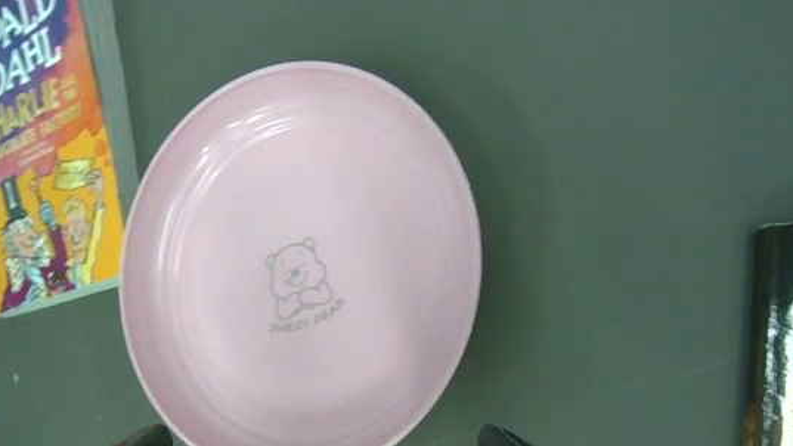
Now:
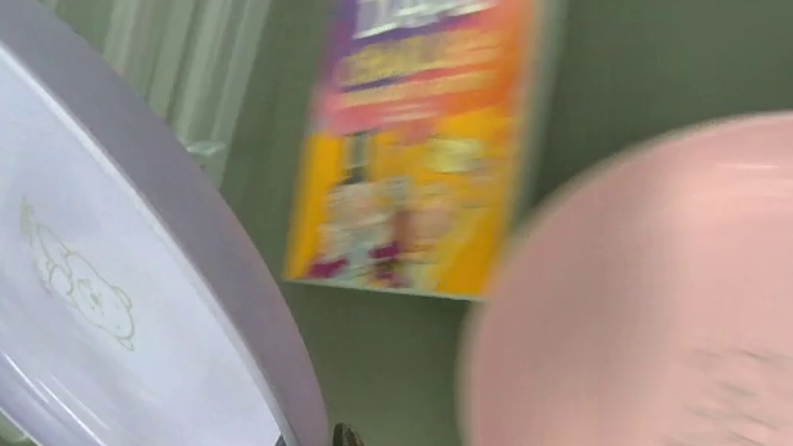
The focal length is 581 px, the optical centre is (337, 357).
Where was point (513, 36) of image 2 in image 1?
[85, 72]
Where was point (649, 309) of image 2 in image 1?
[229, 238]
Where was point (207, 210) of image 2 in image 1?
moved
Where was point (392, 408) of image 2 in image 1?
[103, 388]
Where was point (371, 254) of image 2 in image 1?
[44, 272]
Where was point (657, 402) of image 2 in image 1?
[256, 302]
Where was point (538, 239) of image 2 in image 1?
[133, 212]
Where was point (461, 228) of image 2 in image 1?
[96, 225]
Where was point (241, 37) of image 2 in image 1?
out of view
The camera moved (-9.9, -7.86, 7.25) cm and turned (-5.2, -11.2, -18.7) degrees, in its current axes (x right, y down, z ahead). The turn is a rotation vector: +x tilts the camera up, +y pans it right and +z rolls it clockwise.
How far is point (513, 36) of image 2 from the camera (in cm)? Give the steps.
In image 1: (85, 72)
Lens distortion: small
Corrected for the turn = (85, 72) rotated by (5.2, 11.2, 18.7) degrees = (310, -29)
Parallax in x = 310 − 513 = -203 px
Pixels from centre = 310 − 337 = -27 px
Depth = (focal length × move right − pixels from centre × move ahead) / parallax = (581 × (-9.9) − (-27) × 7.25) / (-203) = (-5751.9 − (-195.75)) / (-203) = -5556.15 / (-203) = 27.4 cm
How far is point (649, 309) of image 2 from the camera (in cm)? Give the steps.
In image 1: (229, 238)
Lens distortion: small
Corrected for the turn = (229, 238) rotated by (5.2, 11.2, 18.7) degrees = (394, 174)
Parallax in x = 394 − 649 = -255 px
Pixels from centre = 394 − 337 = 57 px
Depth = (focal length × move right − pixels from centre × move ahead) / parallax = (581 × (-9.9) − 57 × 7.25) / (-255) = (-5751.9 − 413.25) / (-255) = -6165.15 / (-255) = 24.2 cm
